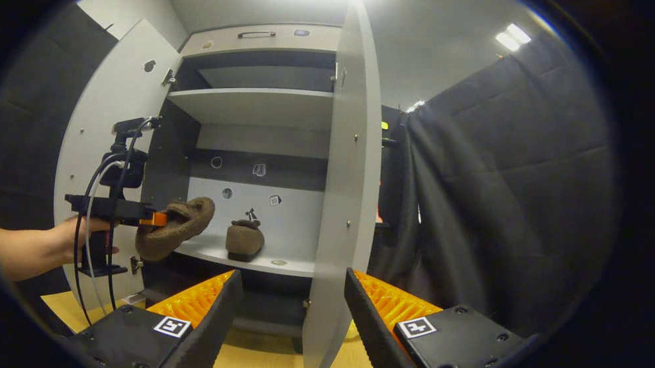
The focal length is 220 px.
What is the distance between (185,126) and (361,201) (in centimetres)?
67.8

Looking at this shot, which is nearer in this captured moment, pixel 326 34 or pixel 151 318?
pixel 151 318

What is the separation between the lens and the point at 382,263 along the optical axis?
3.630ft

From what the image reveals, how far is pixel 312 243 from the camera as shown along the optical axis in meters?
0.696

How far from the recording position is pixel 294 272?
419 mm

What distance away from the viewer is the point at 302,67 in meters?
0.545

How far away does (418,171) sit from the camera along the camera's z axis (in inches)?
48.49

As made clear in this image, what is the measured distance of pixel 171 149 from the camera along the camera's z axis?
1.692 ft

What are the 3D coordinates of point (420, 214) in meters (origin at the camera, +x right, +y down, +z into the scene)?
(0.550, 0.199, 1.149)

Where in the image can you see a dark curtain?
(499, 193)

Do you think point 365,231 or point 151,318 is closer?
point 151,318

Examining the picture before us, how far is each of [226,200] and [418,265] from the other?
1064 millimetres

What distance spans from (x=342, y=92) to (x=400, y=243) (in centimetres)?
105.1

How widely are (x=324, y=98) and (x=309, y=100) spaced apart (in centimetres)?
4.1

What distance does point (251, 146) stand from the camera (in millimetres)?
706

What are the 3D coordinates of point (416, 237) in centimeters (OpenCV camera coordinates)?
(54.0, 35.1, 115.1)

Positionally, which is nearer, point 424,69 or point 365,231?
point 365,231

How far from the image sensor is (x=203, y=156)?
0.677 meters

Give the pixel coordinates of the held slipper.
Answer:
(178, 226)
